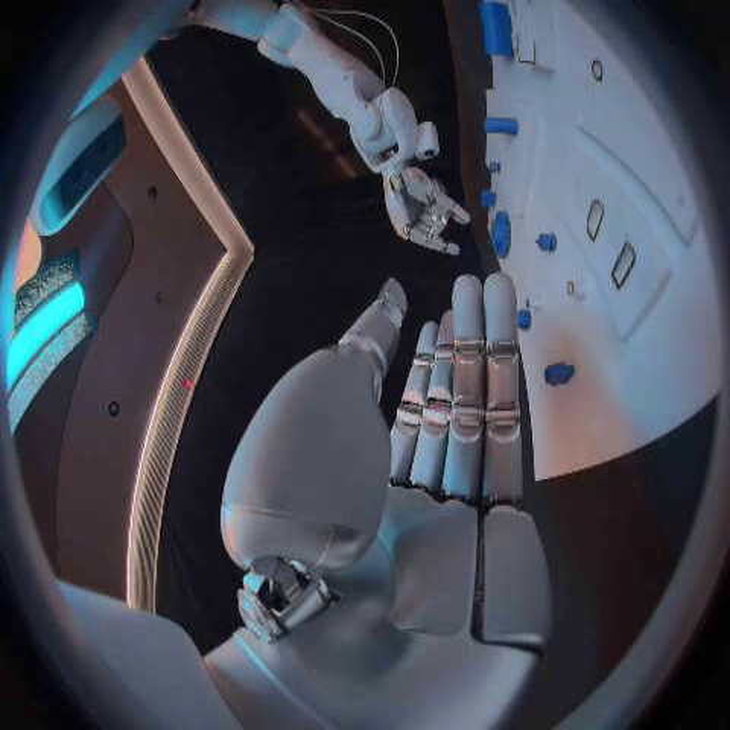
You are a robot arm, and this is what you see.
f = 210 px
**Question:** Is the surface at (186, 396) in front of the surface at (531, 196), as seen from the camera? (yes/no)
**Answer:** no

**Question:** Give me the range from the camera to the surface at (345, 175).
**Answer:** 83.8 centimeters

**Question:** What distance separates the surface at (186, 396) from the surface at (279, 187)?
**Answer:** 120.5 centimeters

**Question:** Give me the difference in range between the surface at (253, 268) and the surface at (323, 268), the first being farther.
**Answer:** 33.9 centimeters

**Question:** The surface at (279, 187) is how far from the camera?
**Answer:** 93.9 centimeters

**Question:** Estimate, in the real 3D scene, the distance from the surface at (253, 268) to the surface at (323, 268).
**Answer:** 70.1 centimeters

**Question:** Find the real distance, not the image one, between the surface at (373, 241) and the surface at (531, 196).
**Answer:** 74.9 centimeters

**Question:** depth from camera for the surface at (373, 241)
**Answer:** 82.6 centimeters

